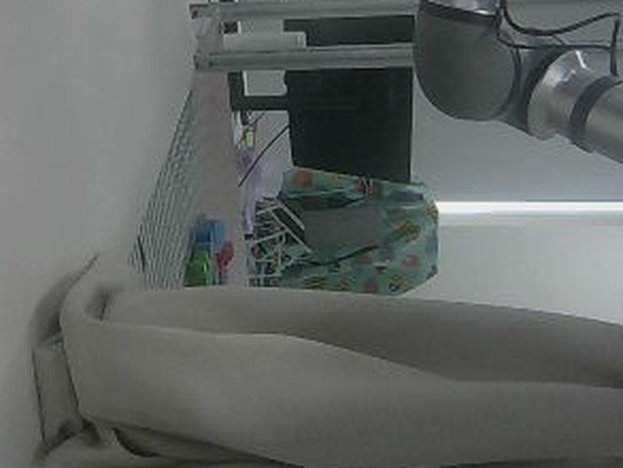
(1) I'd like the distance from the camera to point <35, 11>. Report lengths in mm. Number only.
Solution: 884
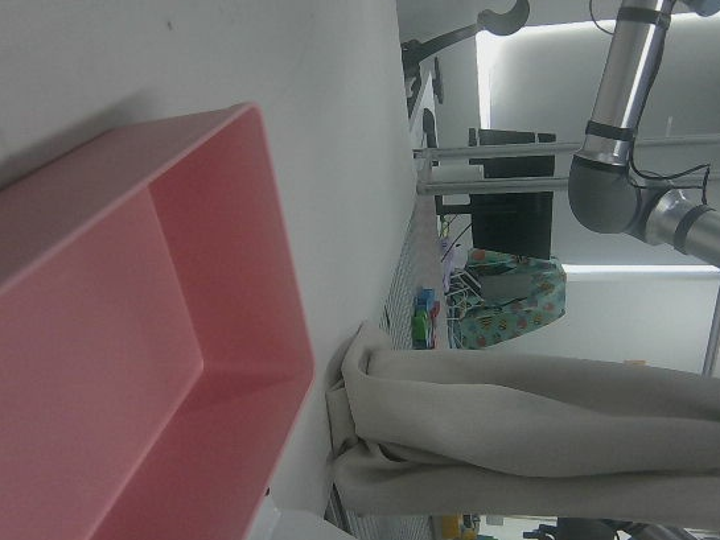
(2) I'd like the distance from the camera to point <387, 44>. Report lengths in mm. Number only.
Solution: 1291
